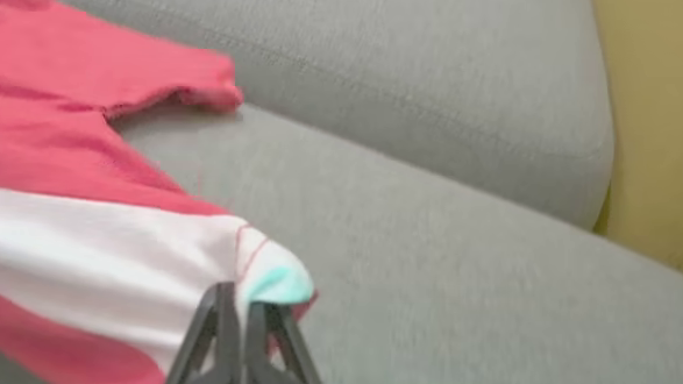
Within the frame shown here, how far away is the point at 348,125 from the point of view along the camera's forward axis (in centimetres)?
44.9

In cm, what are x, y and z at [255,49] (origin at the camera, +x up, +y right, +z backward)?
(10.7, -6.6, -44.2)

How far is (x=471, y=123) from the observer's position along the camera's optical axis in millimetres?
456

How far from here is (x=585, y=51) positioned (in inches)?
22.60

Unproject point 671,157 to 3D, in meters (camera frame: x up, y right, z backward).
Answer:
(0.024, 0.245, -0.485)

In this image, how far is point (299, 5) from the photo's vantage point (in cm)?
46.1

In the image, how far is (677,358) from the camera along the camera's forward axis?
0.292 meters

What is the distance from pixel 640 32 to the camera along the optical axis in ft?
2.015

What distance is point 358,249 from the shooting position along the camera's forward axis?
0.856 ft

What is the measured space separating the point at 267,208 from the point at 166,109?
0.082 meters

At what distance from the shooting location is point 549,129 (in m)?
0.476

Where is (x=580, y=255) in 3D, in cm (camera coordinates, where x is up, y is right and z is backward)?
(-3.5, 12.6, -33.2)

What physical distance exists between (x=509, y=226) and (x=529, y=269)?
0.109ft

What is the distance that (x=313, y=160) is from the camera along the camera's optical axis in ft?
1.007
